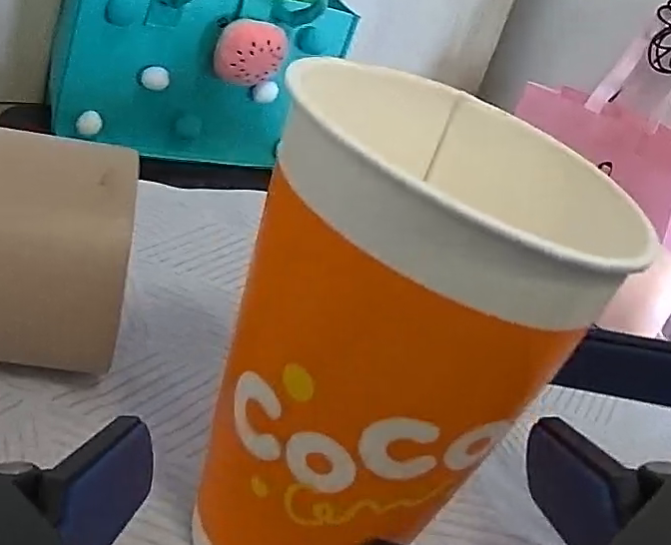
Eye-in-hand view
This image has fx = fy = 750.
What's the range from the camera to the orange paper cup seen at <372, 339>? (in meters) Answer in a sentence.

That's 0.134 meters.

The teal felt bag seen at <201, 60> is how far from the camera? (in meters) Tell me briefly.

Maybe 0.685 meters.

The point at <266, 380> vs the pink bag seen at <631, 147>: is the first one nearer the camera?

Yes.

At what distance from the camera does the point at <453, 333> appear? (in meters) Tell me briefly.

About 0.129 meters from the camera.

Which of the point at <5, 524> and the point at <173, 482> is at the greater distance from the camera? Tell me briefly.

The point at <173, 482>.

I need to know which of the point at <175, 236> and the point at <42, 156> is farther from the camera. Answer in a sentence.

The point at <175, 236> is more distant.

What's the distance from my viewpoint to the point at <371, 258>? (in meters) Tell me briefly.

Somewhere near 0.127 meters.

